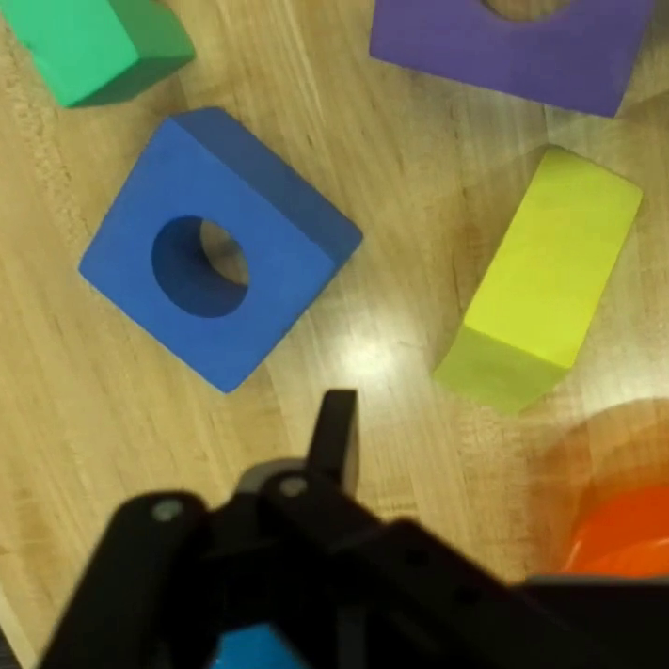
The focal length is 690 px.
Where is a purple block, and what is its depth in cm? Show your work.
Position in the image: (555, 59)
Endpoints: (378, 58), (635, 58)
Size in pixels = 635 - 378 = 257 px
Actual size ≈ 7.5 cm
Distance from the camera = focal length × actual size / size in pixels = 690 × 7.5 / 257 = 20.1 cm
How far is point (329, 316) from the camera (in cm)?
29.1
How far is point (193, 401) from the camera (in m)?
0.323
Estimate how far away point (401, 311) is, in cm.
28.3
